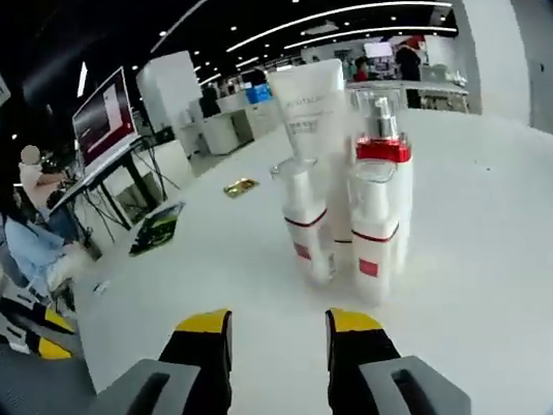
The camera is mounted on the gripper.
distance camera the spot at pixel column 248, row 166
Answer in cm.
56.3
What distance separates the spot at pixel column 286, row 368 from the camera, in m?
0.140
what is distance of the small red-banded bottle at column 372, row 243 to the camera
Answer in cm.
12.9
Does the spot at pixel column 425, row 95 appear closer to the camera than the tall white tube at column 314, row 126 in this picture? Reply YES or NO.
NO
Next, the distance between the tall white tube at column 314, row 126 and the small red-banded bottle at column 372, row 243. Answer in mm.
91
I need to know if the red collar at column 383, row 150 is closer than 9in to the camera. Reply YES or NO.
YES
